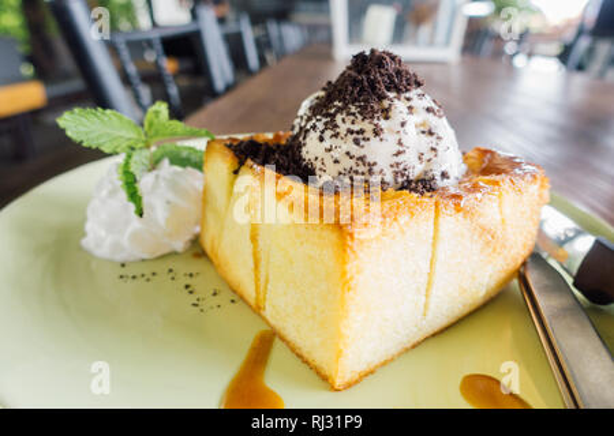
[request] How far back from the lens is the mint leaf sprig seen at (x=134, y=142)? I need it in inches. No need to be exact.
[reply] 9 inches
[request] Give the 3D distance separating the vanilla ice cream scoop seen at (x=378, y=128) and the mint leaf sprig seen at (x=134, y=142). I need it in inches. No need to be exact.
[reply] 4 inches
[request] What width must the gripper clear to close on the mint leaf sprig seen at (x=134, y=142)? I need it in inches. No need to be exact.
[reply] 2 inches
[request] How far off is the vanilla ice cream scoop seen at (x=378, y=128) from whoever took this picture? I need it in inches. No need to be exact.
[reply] 7 inches
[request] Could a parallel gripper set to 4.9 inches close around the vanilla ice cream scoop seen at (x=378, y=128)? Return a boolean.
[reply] True
